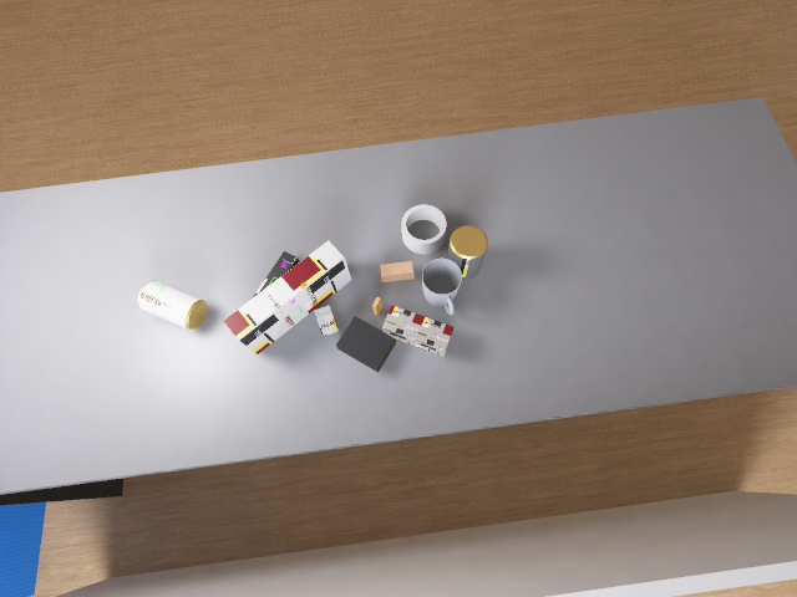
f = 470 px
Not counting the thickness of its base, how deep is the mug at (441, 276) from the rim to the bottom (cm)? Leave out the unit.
7.8
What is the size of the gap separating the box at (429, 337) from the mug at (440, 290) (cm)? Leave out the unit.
2.5
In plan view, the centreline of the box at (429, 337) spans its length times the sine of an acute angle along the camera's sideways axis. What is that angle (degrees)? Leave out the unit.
64
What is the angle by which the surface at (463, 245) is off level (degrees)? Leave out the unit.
0
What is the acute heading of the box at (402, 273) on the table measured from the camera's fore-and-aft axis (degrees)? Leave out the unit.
88
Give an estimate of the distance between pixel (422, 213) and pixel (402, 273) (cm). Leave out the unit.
15.4
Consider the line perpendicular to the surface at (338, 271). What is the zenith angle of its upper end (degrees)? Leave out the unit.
89
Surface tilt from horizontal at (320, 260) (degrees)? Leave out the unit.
0
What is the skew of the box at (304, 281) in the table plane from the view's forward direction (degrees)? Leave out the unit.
54
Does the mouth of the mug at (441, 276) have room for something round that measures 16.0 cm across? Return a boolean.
false
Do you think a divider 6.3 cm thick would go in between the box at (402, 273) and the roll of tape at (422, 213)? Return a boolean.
false
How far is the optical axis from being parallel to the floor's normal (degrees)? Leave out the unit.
21
